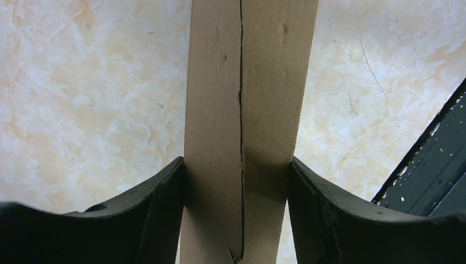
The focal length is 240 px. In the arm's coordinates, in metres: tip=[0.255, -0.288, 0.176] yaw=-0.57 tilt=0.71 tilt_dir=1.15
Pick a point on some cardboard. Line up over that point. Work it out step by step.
Cardboard: at (254, 57)
Spot straight below the gripper: (236, 162)
Gap right in the image ≈ 0.012 m
Gap up in the image ≈ 0.059 m
Image right, in the arm's axes = (cos(yaw), sin(yaw)) = (cos(-0.57), sin(-0.57)) = (0.842, -0.540)
Image up, in the arm's axes = (-sin(yaw), cos(yaw)) = (0.540, 0.842)
Move = gap right * image right + gap up * image up = 0.012 * (0.842, -0.540) + 0.059 * (0.540, 0.842) = (0.042, 0.043) m
Target = tip + move = (0.255, -0.288) + (0.042, 0.043) = (0.297, -0.245) m
Distance to move = sqrt(0.042^2 + 0.043^2) = 0.060 m
Lined up before moving (within 0.02 m)? 0.060 >= 0.02, so no
